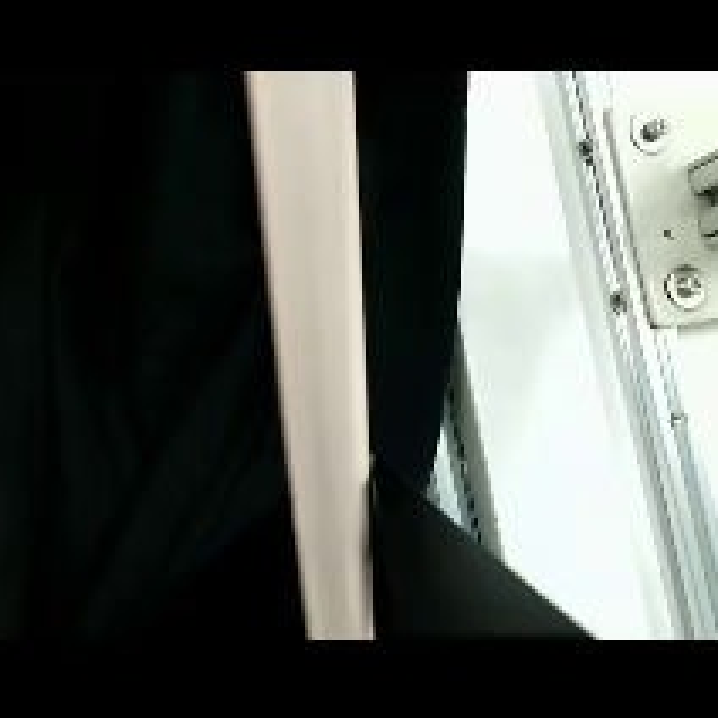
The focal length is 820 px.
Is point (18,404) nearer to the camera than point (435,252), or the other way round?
point (18,404)
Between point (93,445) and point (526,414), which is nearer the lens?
point (93,445)
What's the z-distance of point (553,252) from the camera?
363 mm
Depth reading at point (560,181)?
369 mm
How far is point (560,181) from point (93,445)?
232 mm
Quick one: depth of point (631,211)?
369 mm
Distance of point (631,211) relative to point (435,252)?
111 mm
